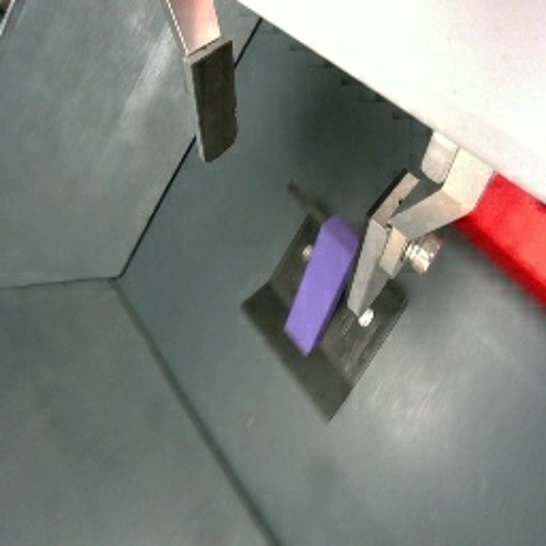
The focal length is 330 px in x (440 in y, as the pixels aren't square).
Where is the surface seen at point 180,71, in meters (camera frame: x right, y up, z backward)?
(-0.103, 0.180, -0.394)

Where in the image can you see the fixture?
(323, 350)

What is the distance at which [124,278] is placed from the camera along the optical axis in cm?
45.5

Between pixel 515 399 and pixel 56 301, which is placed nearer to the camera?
pixel 515 399

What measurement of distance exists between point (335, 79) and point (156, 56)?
207 mm

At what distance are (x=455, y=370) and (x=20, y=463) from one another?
0.428m

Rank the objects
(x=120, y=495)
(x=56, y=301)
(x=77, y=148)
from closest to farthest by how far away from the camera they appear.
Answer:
(x=120, y=495)
(x=77, y=148)
(x=56, y=301)

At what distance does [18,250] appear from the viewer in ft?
1.374

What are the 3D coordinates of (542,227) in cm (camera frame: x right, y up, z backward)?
(19.8, 2.5, -23.6)

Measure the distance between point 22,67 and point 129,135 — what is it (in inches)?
4.68

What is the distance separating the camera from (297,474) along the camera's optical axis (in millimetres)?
341

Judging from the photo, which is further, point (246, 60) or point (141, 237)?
point (141, 237)

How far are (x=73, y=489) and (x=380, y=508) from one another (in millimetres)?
302

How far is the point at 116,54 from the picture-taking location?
0.378 m

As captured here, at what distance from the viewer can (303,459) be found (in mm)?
339

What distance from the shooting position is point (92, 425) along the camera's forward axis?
36.4cm

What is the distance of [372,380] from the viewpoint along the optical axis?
0.320 metres

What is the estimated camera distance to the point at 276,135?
38.1 centimetres
